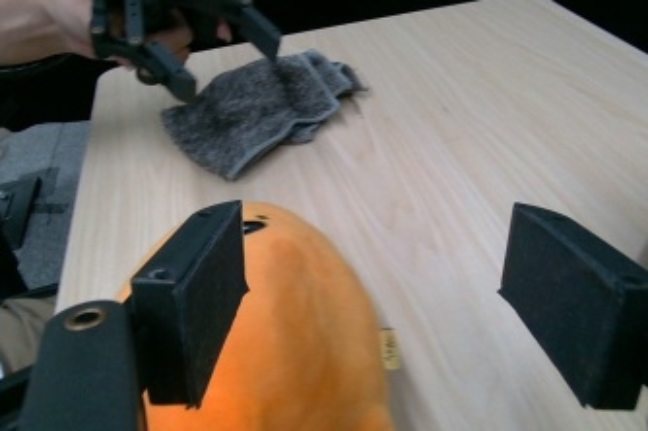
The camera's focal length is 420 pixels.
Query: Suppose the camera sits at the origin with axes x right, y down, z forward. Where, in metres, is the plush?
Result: (-0.013, 0.064, 0.148)
